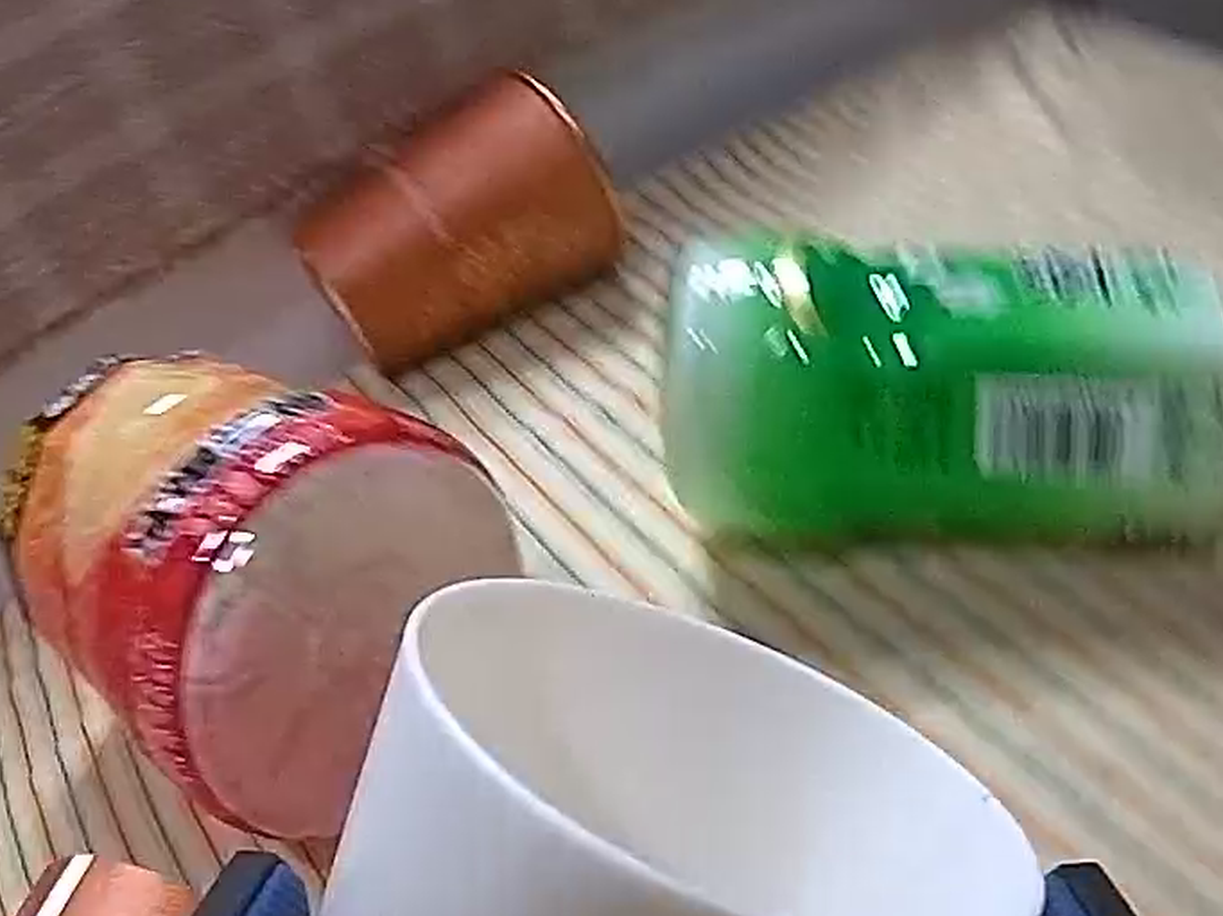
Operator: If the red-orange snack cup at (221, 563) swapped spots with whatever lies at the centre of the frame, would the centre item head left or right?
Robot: left
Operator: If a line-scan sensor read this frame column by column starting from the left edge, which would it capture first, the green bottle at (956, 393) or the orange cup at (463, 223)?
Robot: the orange cup
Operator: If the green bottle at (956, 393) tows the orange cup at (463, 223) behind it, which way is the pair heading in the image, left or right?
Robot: right
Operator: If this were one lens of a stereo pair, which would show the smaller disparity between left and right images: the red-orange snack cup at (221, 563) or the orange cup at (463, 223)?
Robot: the orange cup
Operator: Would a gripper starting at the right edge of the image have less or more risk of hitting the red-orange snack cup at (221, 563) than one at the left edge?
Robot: less
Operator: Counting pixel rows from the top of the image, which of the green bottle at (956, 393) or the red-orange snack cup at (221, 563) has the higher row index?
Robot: the red-orange snack cup
